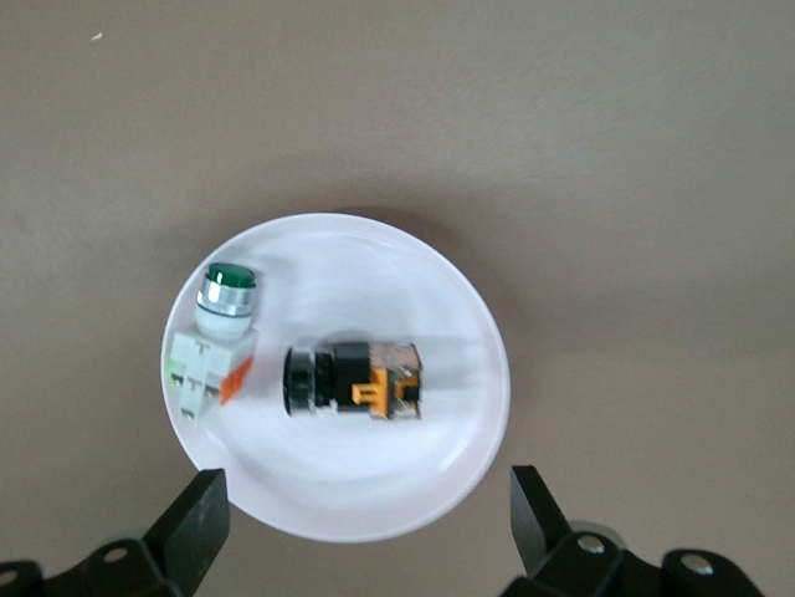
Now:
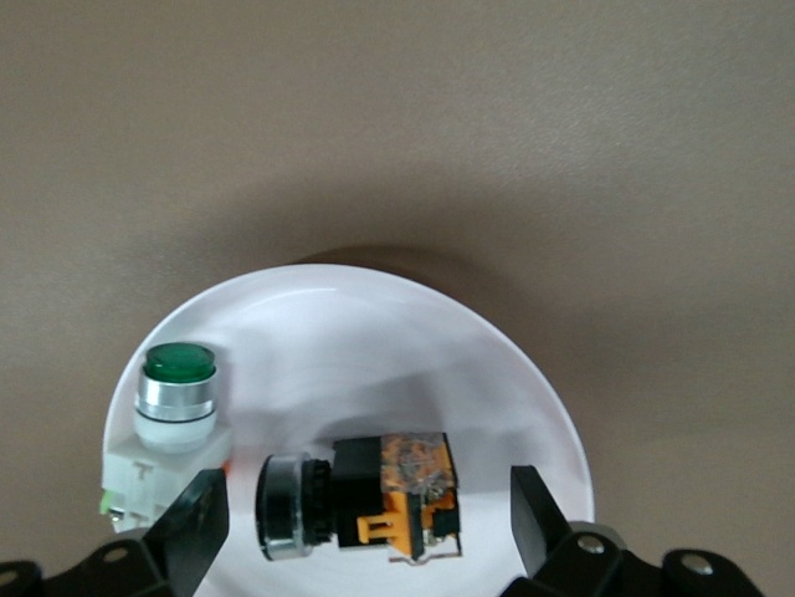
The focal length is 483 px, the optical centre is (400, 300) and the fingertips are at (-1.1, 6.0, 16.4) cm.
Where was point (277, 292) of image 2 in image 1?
[305, 233]
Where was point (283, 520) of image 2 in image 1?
[303, 387]
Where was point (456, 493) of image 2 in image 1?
[419, 374]
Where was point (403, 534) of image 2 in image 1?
[381, 400]
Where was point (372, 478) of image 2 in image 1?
[364, 359]
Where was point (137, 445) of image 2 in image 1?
[196, 331]
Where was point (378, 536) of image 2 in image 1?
[364, 400]
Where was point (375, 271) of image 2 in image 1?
[379, 223]
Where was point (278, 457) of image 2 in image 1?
[298, 348]
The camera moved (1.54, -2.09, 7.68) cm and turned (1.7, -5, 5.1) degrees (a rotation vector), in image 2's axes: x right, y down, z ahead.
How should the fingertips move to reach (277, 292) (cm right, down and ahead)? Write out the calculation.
In image 1: (305, 233)
Lens distortion: small
Without the rotation = (305, 233) rotated by (-1.7, 5, -5.1) degrees = (344, 255)
Parallax in x = 344 - 277 = 67 px
Pixels from centre = 344 - 400 = -56 px
Depth = (focal length * move right - pixels from centre * move ahead) / parallax = (483 * 1.54 - (-56) * 7.68) / 67 = (743.82 - (-430.08)) / 67 = 1173.9 / 67 = 17.5 cm
Right of the camera = (x - centre x) * depth / focal length = (277 - 400) * 17.5 / 483 = -4.5 cm
Down from the camera = (y - centre y) * depth / focal length = (292 - 300) * 17.5 / 483 = -0.3 cm
Offset = (right, down, depth) - fingertips = (-4.5, -0.3, 17.5) - (-1.1, 6.0, 16.4) = (-3.4, -6.3, 1.1) cm
If I closed now, would that point be between the fingertips? no
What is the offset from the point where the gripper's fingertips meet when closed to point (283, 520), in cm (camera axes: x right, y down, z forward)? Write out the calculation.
In image 1: (303, 387)
Lens distortion: small
Without the rotation = (303, 387) rotated by (-1.7, 5, -5.1) degrees = (354, 407)
Parallax in y = 407 - 520 = -113 px
Pixels from centre = 407 - 300 = 107 px
Depth = (focal length * move down - pixels from centre * move ahead) / parallax = (483 * (-2.09) - 107 * 7.68) / (-113) = (-1009.47 - 821.76) / (-113) = -1831.23 / (-113) = 16.2 cm
Right of the camera = (x - centre x) * depth / focal length = (283 - 400) * 16.2 / 483 = -3.9 cm
Down from the camera = (y - centre y) * depth / focal length = (520 - 300) * 16.2 / 483 = 7.4 cm
Offset = (right, down, depth) - fingertips = (-3.9, 7.4, 16.2) - (-1.1, 6.0, 16.4) = (-2.8, 1.4, -0.2) cm
If I closed now, would that point be between the fingertips? maybe
